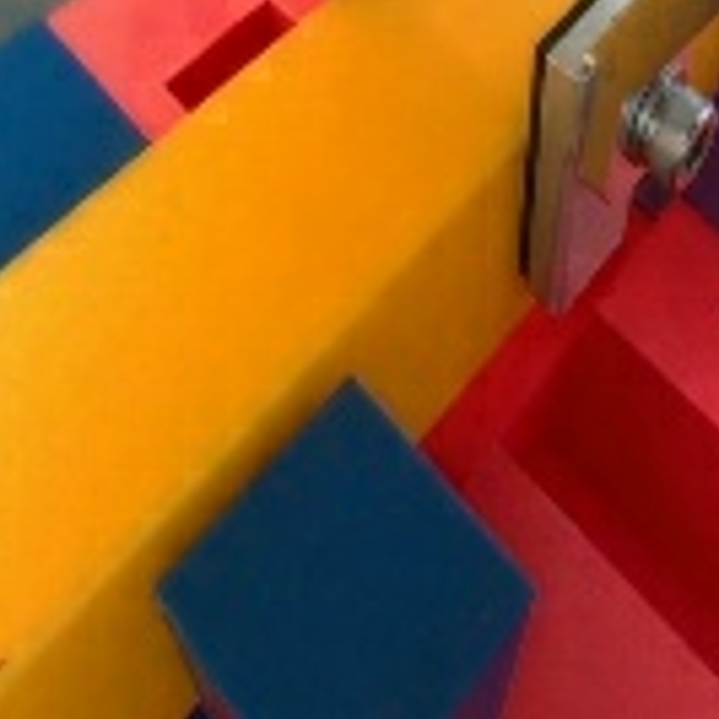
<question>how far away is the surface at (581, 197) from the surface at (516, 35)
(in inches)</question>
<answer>0.9 inches</answer>
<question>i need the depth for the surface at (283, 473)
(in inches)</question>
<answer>4.0 inches</answer>
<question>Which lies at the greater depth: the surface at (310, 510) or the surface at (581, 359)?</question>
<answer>the surface at (581, 359)</answer>
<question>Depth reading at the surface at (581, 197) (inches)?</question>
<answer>4.7 inches</answer>
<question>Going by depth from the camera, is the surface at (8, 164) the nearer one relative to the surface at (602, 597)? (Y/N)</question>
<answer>Y</answer>
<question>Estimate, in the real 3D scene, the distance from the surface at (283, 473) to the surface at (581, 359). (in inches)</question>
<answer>4.3 inches</answer>
